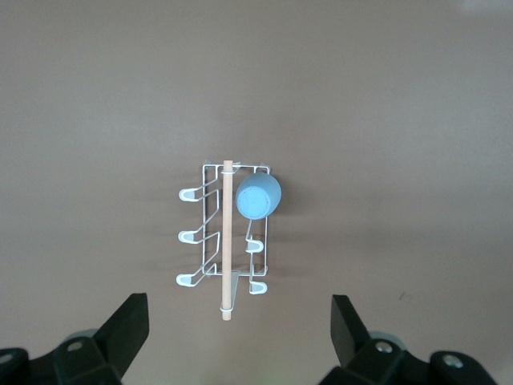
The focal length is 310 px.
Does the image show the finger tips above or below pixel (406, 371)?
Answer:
Above.
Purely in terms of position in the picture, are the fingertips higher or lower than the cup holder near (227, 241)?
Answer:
Lower.
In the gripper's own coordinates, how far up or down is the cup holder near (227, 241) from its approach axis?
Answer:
Down: 0.032 meters.
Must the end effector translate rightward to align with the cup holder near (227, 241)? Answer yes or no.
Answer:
No.
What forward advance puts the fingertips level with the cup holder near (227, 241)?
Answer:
0.304 meters.
